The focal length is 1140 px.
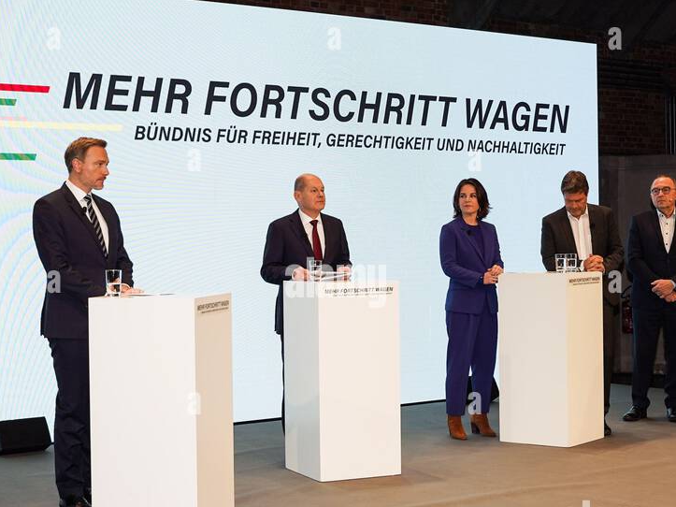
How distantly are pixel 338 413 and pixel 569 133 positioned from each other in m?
4.25

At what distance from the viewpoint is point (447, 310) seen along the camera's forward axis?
6326mm

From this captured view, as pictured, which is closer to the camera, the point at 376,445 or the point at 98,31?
the point at 376,445

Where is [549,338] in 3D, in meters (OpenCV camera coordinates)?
(1.09, 0.44, 5.87)

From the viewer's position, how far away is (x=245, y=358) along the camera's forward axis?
23.4ft

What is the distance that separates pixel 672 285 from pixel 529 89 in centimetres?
245

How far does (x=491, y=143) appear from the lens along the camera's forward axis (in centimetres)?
827

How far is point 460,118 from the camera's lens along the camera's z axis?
26.7 feet

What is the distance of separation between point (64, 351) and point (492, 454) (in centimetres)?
235

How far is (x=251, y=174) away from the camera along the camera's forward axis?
724 cm

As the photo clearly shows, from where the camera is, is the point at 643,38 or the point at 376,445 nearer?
the point at 376,445

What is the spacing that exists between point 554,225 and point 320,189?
1.37m

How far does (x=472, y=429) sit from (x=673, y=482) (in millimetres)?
1725

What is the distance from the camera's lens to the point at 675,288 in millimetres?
6583

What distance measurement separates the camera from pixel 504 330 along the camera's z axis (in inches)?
238

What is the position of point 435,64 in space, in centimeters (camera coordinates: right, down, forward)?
(68, -132, 804)

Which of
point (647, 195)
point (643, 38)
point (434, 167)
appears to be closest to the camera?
point (434, 167)

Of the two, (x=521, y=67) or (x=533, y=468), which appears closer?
(x=533, y=468)

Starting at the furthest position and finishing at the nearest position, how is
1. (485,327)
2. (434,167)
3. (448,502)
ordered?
(434,167)
(485,327)
(448,502)

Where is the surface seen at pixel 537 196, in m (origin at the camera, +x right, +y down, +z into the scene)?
(1.48, -0.42, 8.50)

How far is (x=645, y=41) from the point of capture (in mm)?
11858

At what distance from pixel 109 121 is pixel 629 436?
3476mm

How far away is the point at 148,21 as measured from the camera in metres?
6.92
